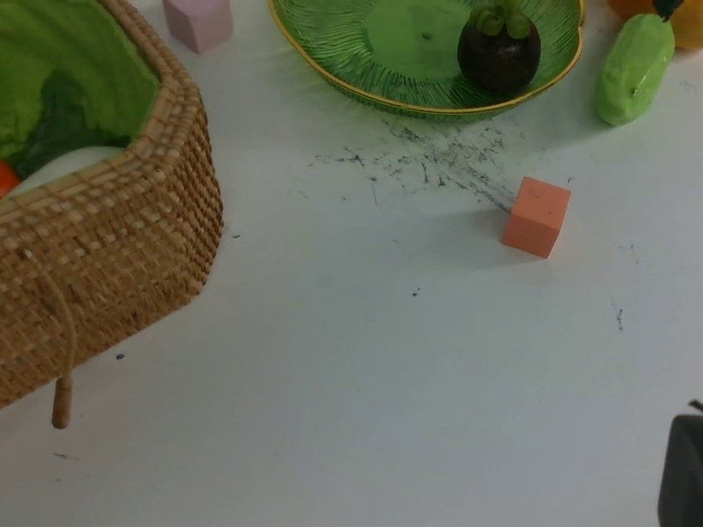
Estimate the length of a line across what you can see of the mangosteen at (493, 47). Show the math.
Physical size ~ 6.0 cm
Endpoints: (457, 47), (540, 47)
Size in pixels = 540 - 457 = 83 px
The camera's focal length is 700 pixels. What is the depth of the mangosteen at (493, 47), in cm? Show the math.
Depth = focal length * physical size / size in pixels = 700 * 6.0 / 83 = 50.6 cm
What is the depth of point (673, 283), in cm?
50.4
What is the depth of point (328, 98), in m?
0.538
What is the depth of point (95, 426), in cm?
38.1
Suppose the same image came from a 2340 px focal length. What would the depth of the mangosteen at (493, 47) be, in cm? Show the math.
Depth = focal length * physical size / size in pixels = 2340 * 6.0 / 83 = 169.2 cm
